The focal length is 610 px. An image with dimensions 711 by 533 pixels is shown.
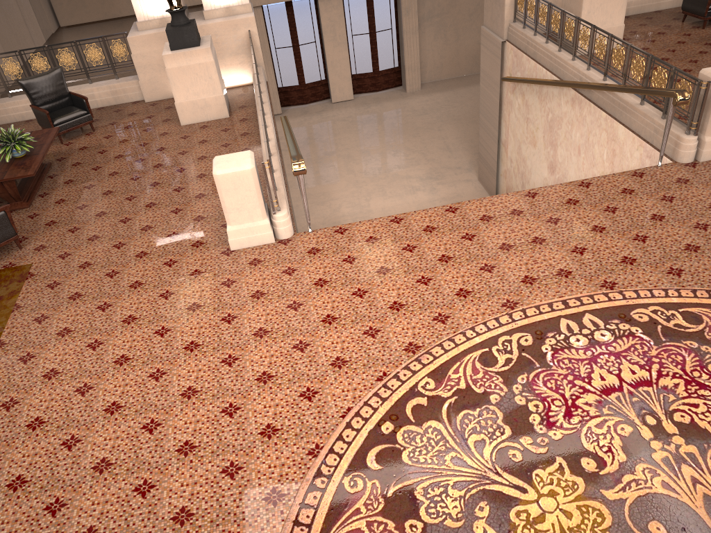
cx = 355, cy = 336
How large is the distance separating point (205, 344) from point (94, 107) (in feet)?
22.4

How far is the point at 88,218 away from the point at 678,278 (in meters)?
6.02

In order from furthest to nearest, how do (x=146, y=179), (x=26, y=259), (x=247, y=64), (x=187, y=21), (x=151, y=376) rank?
1. (x=247, y=64)
2. (x=187, y=21)
3. (x=146, y=179)
4. (x=26, y=259)
5. (x=151, y=376)

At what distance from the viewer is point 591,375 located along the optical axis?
13.9 ft

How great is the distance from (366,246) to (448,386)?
1992 millimetres

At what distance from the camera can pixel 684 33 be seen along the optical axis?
9330 millimetres

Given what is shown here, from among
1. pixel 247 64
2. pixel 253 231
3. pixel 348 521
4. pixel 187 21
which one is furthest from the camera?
pixel 247 64

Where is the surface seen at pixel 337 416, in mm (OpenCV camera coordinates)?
(-127, 551, 4208)

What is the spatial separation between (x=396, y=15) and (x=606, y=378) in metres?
15.0

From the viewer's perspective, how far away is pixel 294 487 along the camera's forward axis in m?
3.80

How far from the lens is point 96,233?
662 cm

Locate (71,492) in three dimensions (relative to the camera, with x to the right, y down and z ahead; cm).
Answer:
(-185, 101, 397)

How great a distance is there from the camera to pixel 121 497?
3.90 metres

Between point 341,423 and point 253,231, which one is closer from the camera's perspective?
point 341,423

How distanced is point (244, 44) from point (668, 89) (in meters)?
6.31

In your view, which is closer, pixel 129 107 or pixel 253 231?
pixel 253 231

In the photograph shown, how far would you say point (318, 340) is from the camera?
4.84 metres

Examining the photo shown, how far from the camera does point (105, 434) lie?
14.2 ft

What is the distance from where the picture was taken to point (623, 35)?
9.05 m

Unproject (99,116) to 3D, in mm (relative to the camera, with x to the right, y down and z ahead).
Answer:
(-3982, -3432, 9520)

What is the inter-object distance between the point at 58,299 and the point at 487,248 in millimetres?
4004

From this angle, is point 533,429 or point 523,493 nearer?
point 523,493

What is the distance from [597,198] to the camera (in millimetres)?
5993
